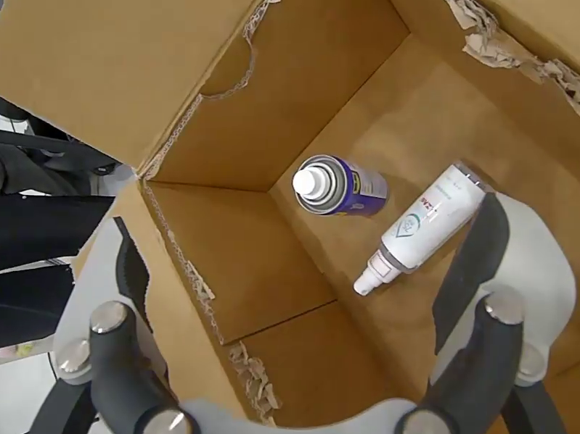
[request] width of the upright can (cm)? No need to be exact. Leave out the unit.
[reply] 4
[request] Does the white spray bottle measure wider than 1.9 cm across? (Y/N)
[reply] Y
[request] the depth at the upright can (cm)? No need to be exact. Leave out the unit.
[reply] 26
[request] how long is the white spray bottle actually, not in the image
(Unit: cm) No need to be exact. Leave out the unit.
[reply] 14
[request] What distance separates the open box from the camera (cm)? No need to be exact. Leave out the unit.
[reply] 27
